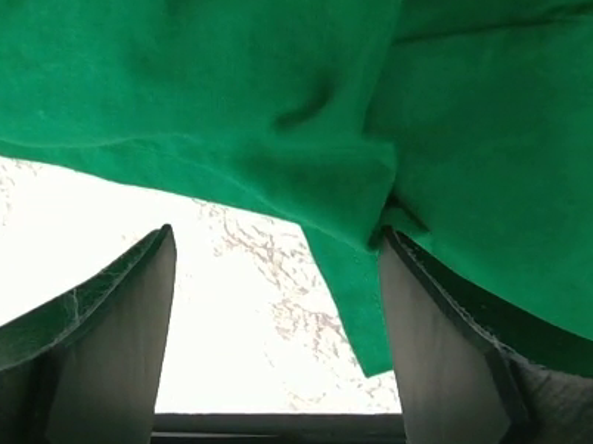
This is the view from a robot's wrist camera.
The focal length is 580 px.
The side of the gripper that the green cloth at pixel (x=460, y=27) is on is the right.
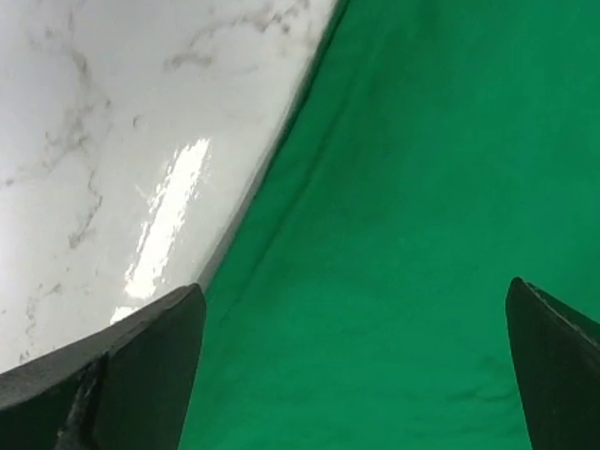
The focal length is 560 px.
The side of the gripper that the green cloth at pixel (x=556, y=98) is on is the right.
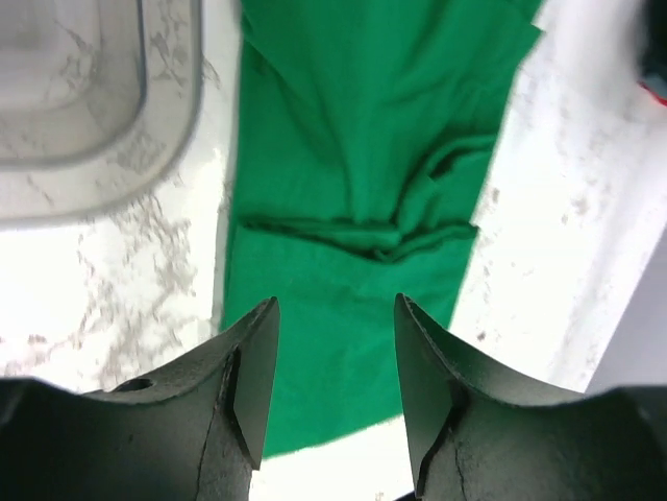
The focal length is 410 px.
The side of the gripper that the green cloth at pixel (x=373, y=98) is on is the right.
